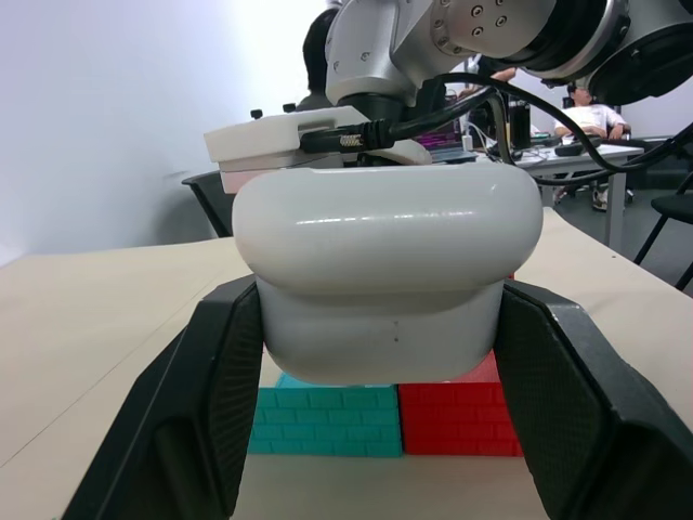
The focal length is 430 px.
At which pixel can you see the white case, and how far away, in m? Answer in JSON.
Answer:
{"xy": [389, 276], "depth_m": 0.074}

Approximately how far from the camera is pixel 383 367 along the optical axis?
0.09 metres

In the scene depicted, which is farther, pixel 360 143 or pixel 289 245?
pixel 360 143

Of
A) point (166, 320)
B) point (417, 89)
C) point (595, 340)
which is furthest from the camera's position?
point (166, 320)

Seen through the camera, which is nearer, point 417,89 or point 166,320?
point 417,89

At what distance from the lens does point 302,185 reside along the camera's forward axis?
0.08 meters

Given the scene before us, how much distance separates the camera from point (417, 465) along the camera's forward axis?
192mm

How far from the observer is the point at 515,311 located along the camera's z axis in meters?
0.08

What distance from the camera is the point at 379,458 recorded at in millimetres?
199

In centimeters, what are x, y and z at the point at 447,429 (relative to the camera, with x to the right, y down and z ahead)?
(4.5, 7.3, 18.5)

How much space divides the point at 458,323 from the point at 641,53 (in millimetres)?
228

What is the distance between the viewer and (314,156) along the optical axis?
0.521 ft

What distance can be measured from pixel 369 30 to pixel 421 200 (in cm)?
17.8

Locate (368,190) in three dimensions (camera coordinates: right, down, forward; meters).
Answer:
(0.004, -0.013, 0.075)

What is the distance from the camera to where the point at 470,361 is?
87mm

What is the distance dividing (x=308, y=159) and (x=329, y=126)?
1.6cm

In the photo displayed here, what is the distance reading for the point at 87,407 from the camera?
0.28 metres

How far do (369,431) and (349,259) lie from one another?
0.14 meters
